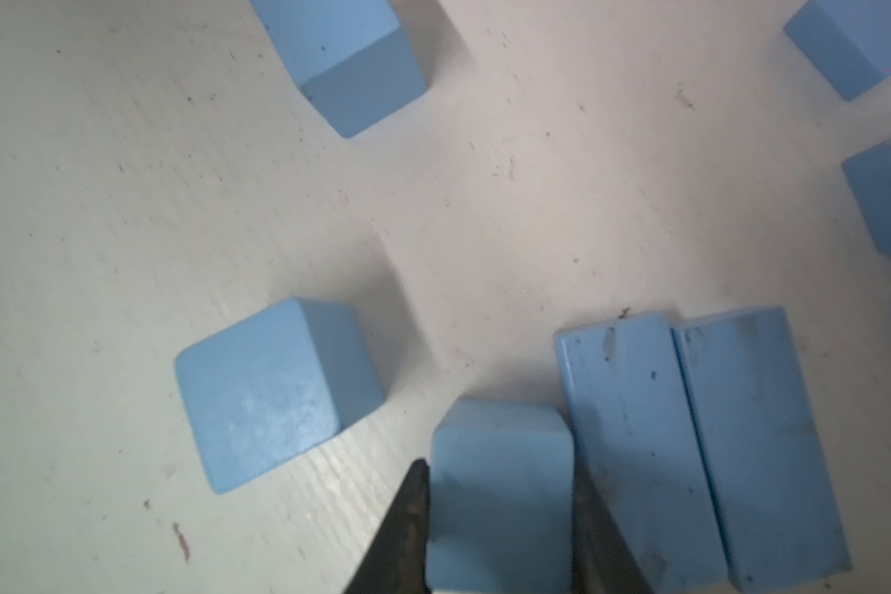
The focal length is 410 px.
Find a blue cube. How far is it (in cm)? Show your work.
Pixel: (501, 523)
Endpoints: (429, 496), (573, 500)
Size in the image = sqrt((573 - 429)**2 + (500 - 496)**2) = 144 px
Physical size ~ 2.9 cm
Depth = focal length * physical size / size in the image = 410 * 2.9 / 144 = 8.3 cm
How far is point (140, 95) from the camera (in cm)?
12.7
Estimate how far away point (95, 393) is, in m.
0.116
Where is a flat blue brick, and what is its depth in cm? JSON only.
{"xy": [630, 447], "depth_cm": 10.4}
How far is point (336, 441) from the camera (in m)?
0.115
